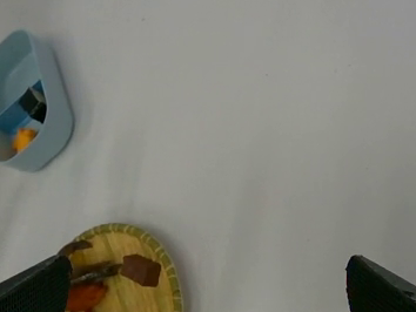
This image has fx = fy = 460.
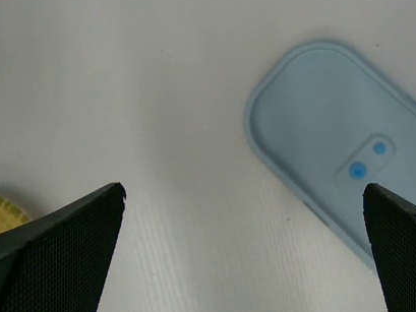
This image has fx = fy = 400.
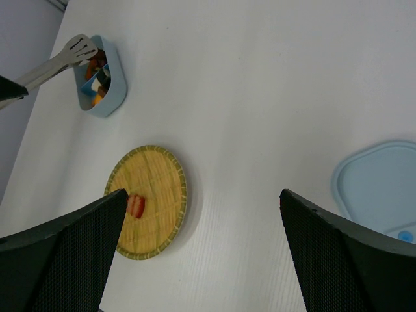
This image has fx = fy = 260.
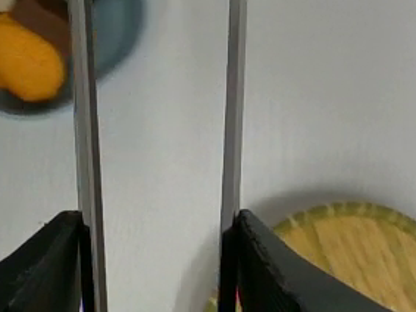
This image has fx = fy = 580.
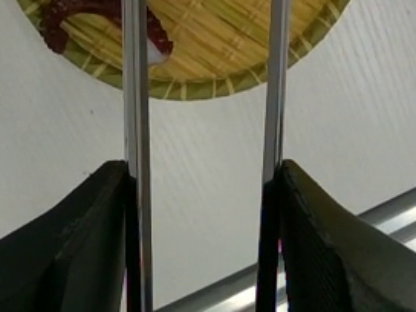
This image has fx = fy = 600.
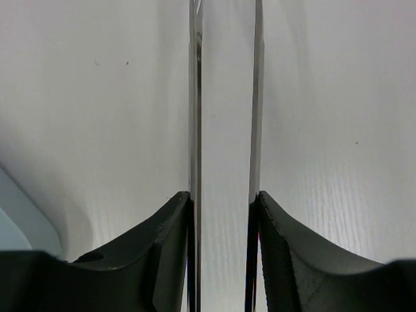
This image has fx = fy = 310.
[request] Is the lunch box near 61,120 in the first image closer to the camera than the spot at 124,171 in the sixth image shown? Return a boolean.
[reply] False
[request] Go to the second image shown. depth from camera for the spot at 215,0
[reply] Approx. 0.304 m.
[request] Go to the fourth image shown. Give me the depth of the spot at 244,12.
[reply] Approx. 0.336 m.
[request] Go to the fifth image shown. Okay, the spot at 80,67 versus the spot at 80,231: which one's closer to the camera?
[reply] The spot at 80,231.
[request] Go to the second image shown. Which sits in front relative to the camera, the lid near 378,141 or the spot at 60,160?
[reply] The lid near 378,141.
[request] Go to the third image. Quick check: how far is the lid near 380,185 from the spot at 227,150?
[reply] Approx. 0.189 m.
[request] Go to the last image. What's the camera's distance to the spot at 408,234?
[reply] Approx. 0.229 m.
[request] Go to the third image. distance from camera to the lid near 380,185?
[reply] Approx. 0.262 m.
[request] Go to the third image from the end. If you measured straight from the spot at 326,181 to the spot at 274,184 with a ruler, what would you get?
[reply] Approx. 0.035 m.
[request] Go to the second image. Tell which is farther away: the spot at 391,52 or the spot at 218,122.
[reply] The spot at 218,122.
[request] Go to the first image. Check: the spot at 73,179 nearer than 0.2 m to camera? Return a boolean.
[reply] False
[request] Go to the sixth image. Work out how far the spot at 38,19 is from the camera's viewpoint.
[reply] Approx. 0.258 m.
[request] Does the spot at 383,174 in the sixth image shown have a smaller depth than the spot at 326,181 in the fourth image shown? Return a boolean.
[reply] True
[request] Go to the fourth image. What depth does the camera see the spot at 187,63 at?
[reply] Approx. 0.329 m.
